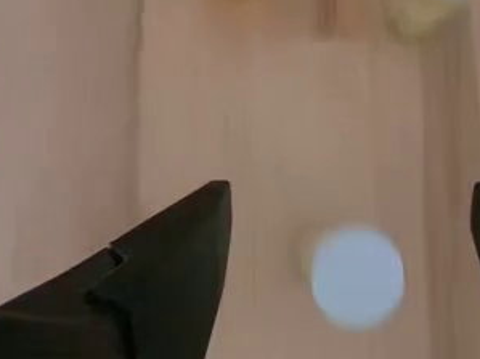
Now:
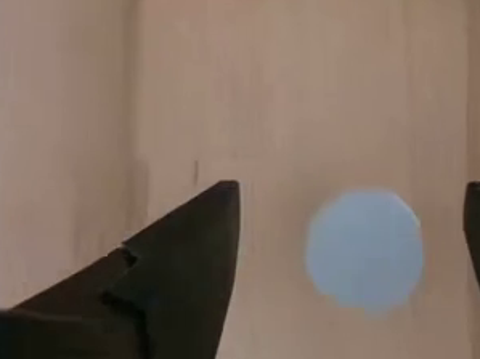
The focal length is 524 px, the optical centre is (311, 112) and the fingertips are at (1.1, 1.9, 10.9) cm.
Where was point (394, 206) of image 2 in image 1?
[371, 230]
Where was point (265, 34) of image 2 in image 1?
[252, 88]
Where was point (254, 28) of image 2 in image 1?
[242, 83]
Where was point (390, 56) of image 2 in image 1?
[360, 108]
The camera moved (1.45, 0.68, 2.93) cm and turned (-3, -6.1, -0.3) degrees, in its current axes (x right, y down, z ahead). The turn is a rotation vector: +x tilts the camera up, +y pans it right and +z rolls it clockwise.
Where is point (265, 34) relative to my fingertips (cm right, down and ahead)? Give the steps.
Same point in image 1: (252, 88)
Lens distortion: small
With the camera's turn undone = (252, 88) rotated by (3, 6.1, 0.3) degrees = (308, 60)
Shift in x = 308 − 265 = 43 px
Pixels from centre = 308 − 311 = -3 px
Depth = (focal length × move right − pixels from centre × move ahead) / shift = (524 × 1.45 − (-3) × 2.93) / 43 = (759.8 − (-8.79)) / 43 = 768.59 / 43 = 17.9 cm
Right of the camera = (x − centre x) × depth / focal length = (265 − 311) × 17.9 / 524 = -1.6 cm
Down from the camera = (y − centre y) × depth / focal length = (34 − 112) × 17.9 / 524 = -2.7 cm
From the fingertips = (right, down, depth) − fingertips = (-1.6, -2.7, 17.9) − (1.1, 1.9, 10.9) = (-2.7, -4.6, 7.0) cm
Between the fingers? no
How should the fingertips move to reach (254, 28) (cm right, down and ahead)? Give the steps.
Same point in image 1: (242, 83)
Lens distortion: small
With the camera's turn undone = (242, 83) rotated by (3, 6.1, 0.3) degrees = (298, 55)
Shift in x = 298 − 254 = 44 px
Pixels from centre = 298 − 311 = -13 px
Depth = (focal length × move right − pixels from centre × move ahead) / shift = (524 × 1.45 − (-13) × 2.93) / 44 = (759.8 − (-38.09)) / 44 = 797.89 / 44 = 18.1 cm
Right of the camera = (x − centre x) × depth / focal length = (254 − 311) × 18.1 / 524 = -2.0 cm
Down from the camera = (y − centre y) × depth / focal length = (28 − 112) × 18.1 / 524 = -2.9 cm
From the fingertips = (right, down, depth) − fingertips = (-2.0, -2.9, 18.1) − (1.1, 1.9, 10.9) = (-3.1, -4.8, 7.2) cm
Between the fingers? no
